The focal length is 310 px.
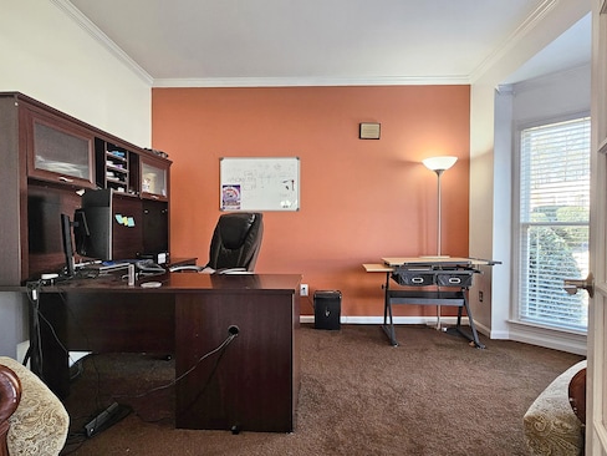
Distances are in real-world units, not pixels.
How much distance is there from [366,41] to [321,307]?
250 centimetres

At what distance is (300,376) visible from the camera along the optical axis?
84.7 inches

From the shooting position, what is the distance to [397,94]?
3.29 m

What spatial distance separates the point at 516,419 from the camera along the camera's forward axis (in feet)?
5.66

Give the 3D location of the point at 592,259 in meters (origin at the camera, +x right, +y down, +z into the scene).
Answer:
(0.83, 0.09, 0.87)

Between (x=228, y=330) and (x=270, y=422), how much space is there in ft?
1.75

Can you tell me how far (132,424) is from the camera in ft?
5.57

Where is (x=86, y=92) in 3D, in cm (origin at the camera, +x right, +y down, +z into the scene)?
(-175, -109, 249)

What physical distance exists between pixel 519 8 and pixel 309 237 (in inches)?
102

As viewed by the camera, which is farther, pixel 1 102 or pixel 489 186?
pixel 489 186

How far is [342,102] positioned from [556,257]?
250 cm

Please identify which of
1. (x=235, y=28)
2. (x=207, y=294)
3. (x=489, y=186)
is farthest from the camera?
(x=489, y=186)

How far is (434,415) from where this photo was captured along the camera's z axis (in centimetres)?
176

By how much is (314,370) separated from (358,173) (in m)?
2.03

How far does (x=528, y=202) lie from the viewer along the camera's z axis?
282cm

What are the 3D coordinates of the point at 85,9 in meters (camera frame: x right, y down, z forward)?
(-1.63, -1.64, 2.31)

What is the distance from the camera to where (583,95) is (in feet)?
8.19

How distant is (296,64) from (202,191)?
1657 mm

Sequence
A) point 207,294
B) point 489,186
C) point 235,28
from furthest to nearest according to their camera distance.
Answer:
1. point 489,186
2. point 235,28
3. point 207,294

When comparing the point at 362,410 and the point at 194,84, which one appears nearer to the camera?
the point at 362,410

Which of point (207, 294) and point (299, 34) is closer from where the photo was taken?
point (207, 294)

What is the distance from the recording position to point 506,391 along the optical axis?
6.59 ft

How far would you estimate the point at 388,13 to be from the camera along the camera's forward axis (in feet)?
7.58
